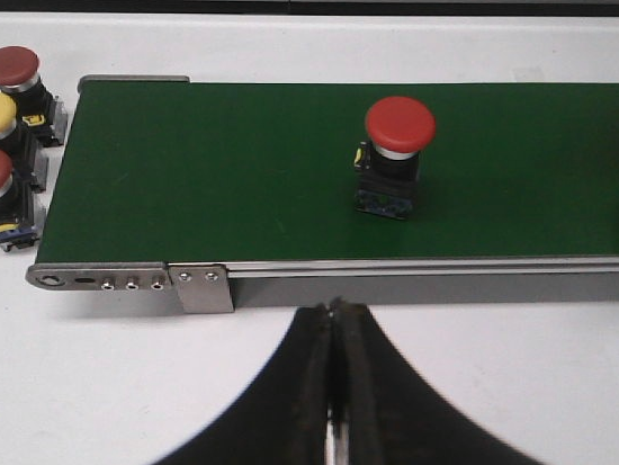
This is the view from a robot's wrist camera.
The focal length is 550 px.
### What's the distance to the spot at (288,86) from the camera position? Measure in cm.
40.5

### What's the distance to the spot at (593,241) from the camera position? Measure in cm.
34.1

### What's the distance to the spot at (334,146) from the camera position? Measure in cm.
37.7

